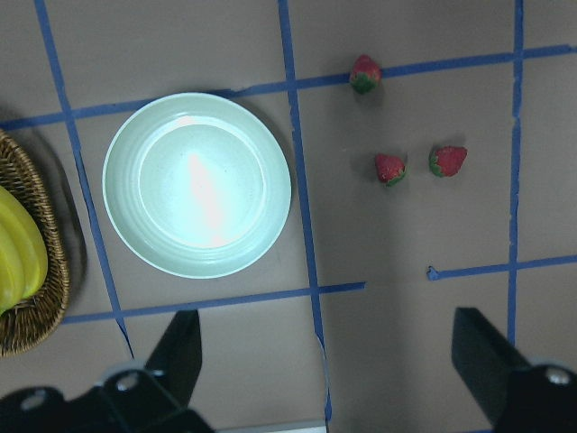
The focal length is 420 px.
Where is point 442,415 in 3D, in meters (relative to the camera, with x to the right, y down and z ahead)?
(0.196, 0.268, 0.564)

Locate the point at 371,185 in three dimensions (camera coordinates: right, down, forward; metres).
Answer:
(0.085, -0.033, 0.472)

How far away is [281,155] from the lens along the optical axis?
1.441 ft

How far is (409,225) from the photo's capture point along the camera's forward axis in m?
0.487

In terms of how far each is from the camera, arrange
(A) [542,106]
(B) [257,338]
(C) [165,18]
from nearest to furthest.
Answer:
(C) [165,18] < (A) [542,106] < (B) [257,338]

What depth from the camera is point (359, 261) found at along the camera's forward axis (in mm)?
497

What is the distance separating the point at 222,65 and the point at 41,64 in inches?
7.21

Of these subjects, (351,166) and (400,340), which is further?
(400,340)

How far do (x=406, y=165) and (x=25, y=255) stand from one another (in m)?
0.413

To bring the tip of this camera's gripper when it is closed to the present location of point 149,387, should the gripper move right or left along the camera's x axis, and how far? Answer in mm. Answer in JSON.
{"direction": "left", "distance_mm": 45}

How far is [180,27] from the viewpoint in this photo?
0.421m

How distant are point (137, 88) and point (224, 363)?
0.341 m

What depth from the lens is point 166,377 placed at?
10.9 centimetres

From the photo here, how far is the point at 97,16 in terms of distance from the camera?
1.367 ft

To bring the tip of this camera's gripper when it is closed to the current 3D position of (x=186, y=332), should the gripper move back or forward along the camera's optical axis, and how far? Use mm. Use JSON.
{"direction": "back", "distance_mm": 35}

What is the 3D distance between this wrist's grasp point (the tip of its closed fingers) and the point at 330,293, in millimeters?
355

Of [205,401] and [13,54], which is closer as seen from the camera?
[13,54]

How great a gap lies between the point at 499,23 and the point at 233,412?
55.4 cm

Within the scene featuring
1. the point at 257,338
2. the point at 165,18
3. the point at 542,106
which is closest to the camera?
the point at 165,18

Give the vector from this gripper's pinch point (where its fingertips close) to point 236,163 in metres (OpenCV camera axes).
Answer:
(-0.075, -0.094, 0.293)

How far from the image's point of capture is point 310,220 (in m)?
0.482

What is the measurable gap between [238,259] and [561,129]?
0.383m

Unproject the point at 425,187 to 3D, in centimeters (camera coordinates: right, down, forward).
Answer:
(14.6, -3.1, 47.5)

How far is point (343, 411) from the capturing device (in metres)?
0.557

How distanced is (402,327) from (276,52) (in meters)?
0.353

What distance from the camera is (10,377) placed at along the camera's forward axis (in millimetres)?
529
